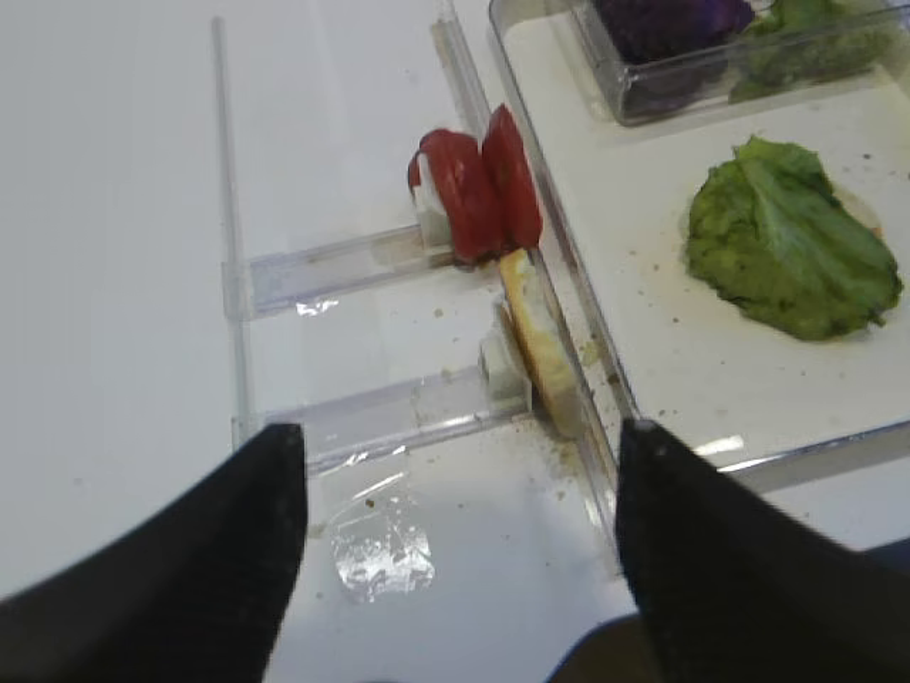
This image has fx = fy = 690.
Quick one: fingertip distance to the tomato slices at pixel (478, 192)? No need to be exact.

It measures 27cm.

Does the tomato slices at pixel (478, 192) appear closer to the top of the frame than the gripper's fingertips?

Yes.

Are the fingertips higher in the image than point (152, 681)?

Yes.

